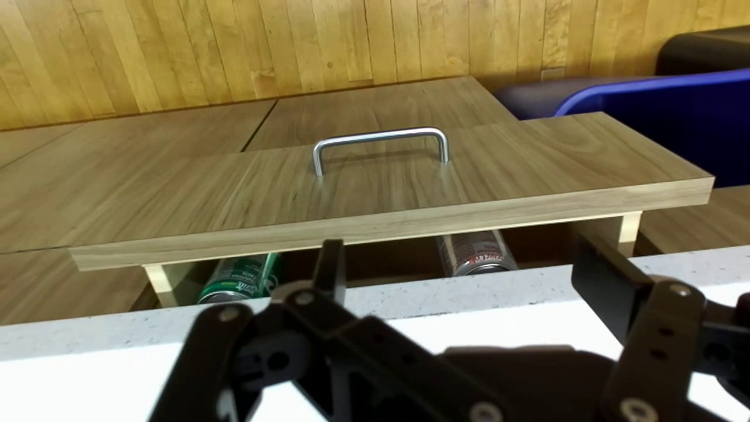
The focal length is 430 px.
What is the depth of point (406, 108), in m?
0.782
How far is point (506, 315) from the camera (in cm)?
26.9
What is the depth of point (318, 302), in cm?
11.4
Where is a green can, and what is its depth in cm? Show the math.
Location: (243, 279)
Endpoints: (207, 282), (278, 273)
Apparent size = √((278 - 207)² + (282 - 273)²) = 72 px
Physical size ≈ 5.5 cm
Distance = focal length × physical size / apparent size = 430 × 5.5 / 72 = 32.8 cm
